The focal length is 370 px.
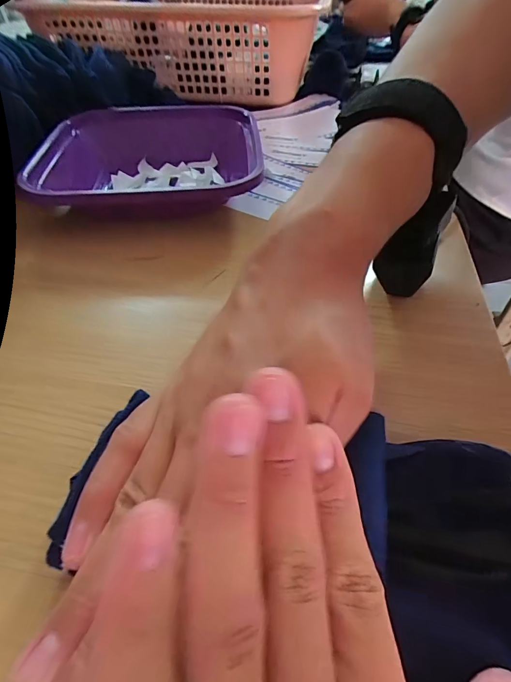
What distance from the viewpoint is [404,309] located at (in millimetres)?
236

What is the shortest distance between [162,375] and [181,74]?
1.468 ft

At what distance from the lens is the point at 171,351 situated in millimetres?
212

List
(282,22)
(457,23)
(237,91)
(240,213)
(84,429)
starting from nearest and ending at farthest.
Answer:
(84,429), (457,23), (240,213), (282,22), (237,91)

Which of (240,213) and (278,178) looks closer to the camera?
(240,213)

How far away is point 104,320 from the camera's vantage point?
0.748 feet

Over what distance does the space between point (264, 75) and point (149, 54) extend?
0.465 feet

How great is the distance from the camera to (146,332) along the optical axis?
0.223m

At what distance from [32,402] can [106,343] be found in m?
0.049

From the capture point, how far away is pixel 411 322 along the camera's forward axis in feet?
0.754

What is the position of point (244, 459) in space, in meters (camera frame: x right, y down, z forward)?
(-0.003, 0.030, 0.094)

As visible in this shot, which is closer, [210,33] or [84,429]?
[84,429]

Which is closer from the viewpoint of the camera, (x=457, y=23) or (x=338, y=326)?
(x=338, y=326)

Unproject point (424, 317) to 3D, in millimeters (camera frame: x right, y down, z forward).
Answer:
(105, -15, 233)

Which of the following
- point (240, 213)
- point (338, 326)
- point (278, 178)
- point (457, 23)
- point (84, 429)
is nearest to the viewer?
point (338, 326)

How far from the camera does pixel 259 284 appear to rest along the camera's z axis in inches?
6.30

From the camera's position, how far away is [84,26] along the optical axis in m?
0.440

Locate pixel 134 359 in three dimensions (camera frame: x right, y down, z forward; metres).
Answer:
(-0.067, 0.010, 0.207)

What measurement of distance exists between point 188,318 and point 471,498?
0.168 metres

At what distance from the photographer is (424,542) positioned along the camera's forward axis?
0.129m

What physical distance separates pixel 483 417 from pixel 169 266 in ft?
0.699

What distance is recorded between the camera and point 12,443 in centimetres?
17.0

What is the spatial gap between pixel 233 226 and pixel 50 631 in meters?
0.270
